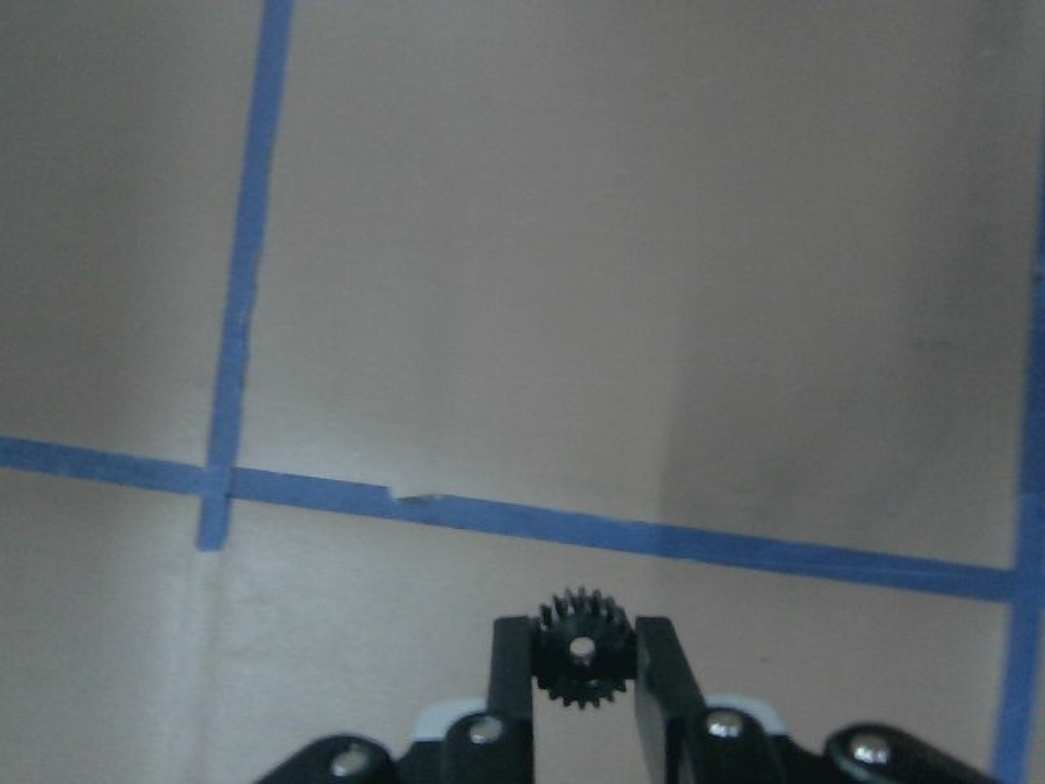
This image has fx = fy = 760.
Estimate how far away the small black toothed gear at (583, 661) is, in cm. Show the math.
True size ≈ 2.3 cm
Edge pixels: (581, 588), (585, 704)
Size in the image = √((585 - 581)² + (704 - 588)²) = 116 px
Distance from the camera = focal length × true size / size in the image = 760 × 2.3 / 116 = 15.1 cm
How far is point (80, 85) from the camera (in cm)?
24.6
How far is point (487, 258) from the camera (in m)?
0.237
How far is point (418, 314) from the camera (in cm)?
23.8
